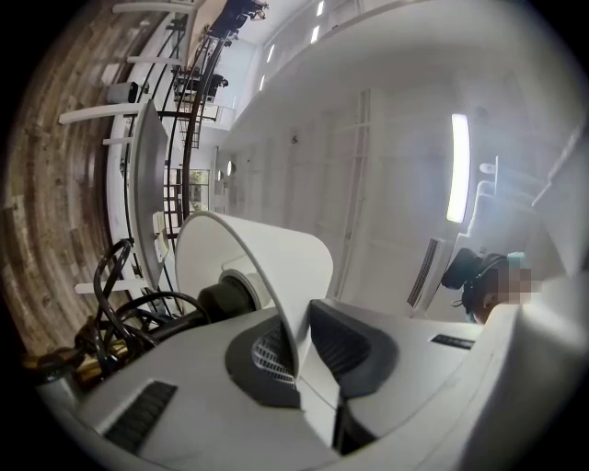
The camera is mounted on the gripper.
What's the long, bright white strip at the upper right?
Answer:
a ceiling light
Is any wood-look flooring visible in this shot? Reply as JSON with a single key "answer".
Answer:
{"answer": "yes"}
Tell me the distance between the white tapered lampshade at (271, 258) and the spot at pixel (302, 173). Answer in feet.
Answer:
10.8
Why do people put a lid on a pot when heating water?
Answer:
The lid traps heat and steam, so the water boils faster.
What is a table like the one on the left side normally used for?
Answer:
It gives people a flat surface to work at or put things on.
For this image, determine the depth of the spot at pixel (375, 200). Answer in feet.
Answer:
6.9
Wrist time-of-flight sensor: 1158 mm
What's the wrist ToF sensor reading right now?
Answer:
1158 mm
